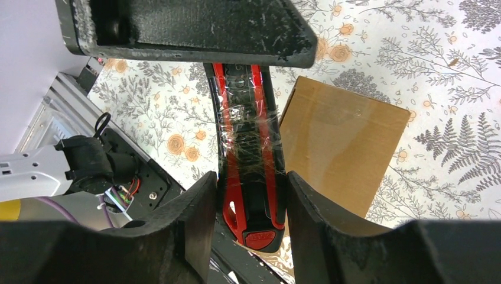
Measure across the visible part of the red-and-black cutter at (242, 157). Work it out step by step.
Real span ≈ 3.3 cm
Edges: (219, 159), (282, 154)
Span in the image = sqrt((282 - 219)^2 + (159 - 154)^2) = 63 px
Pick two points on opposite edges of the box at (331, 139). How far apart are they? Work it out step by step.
Real span ≈ 11.0 cm
Edges: (282, 118), (388, 165)
Span in the image = sqrt((388 - 282)^2 + (165 - 118)^2) = 116 px
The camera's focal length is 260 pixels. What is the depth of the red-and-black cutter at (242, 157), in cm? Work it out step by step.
Distance from the camera = focal length * real span / span in the image = 260 * 3.3 / 63 = 13.6 cm
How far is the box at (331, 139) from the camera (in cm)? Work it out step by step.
Distance from the camera = focal length * real span / span in the image = 260 * 11.0 / 116 = 24.7 cm
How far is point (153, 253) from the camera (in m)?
0.054
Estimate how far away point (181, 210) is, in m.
0.087
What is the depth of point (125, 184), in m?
0.505
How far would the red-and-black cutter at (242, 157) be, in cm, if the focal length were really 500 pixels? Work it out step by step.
Distance from the camera = focal length * real span / span in the image = 500 * 3.3 / 63 = 26.2 cm
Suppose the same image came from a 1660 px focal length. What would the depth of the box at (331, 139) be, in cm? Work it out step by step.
Distance from the camera = focal length * real span / span in the image = 1660 * 11.0 / 116 = 157.4 cm
